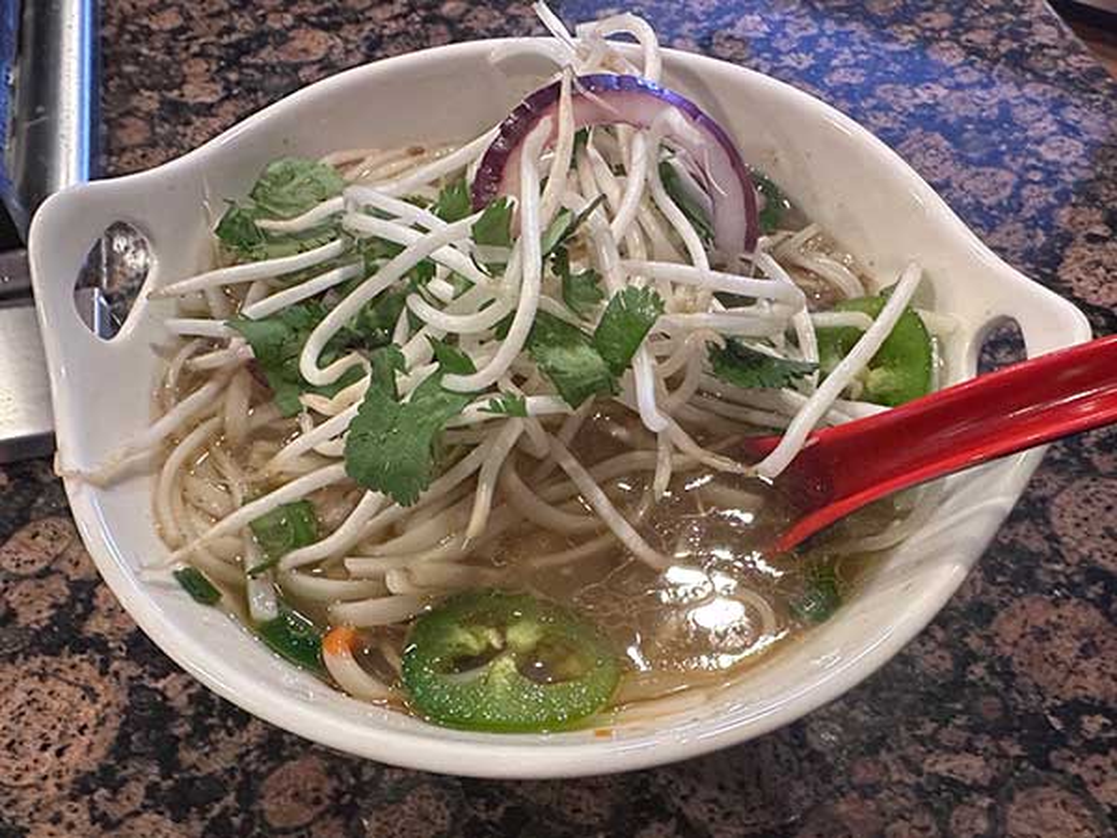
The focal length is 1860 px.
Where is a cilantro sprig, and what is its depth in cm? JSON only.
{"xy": [403, 431], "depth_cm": 37.0}
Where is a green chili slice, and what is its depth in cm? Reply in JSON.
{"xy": [507, 663], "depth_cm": 37.1}
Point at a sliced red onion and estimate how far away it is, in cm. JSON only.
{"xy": [641, 116], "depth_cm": 40.6}
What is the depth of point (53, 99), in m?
0.519
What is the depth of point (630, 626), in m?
0.389
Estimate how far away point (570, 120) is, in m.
0.397
